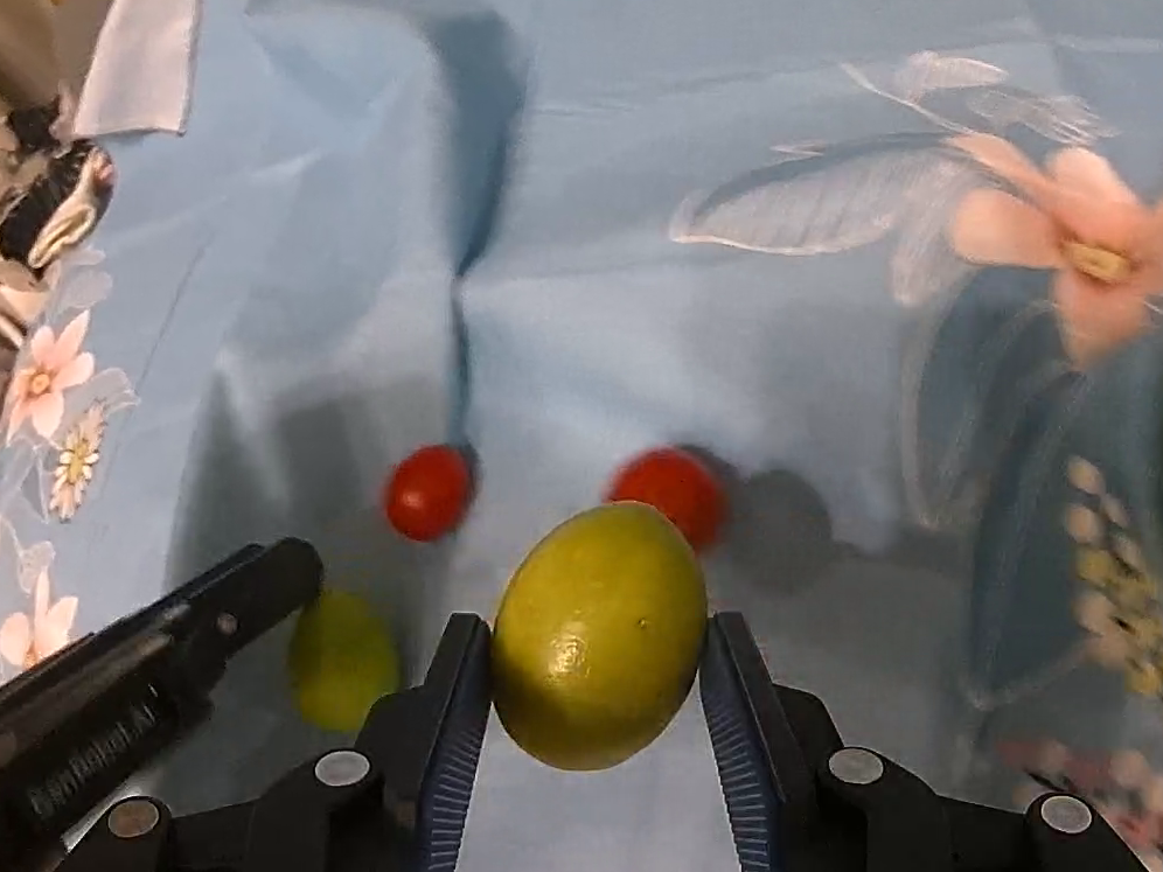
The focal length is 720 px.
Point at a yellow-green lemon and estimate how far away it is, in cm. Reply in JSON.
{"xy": [600, 634], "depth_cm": 10.9}
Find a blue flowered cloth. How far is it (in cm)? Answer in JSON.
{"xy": [717, 114], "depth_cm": 25.7}
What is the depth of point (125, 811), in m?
0.06
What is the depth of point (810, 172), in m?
0.20
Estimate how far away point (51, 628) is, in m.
0.28
